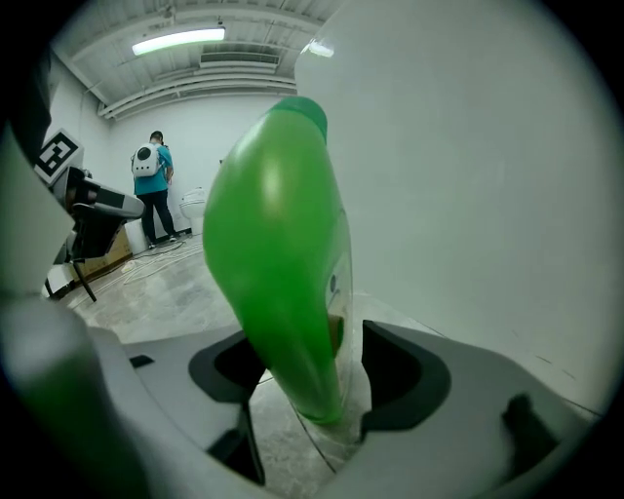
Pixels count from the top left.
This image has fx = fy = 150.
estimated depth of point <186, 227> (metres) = 2.10
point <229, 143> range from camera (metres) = 2.10
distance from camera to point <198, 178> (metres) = 2.01
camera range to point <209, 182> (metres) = 2.12
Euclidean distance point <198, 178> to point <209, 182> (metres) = 0.21
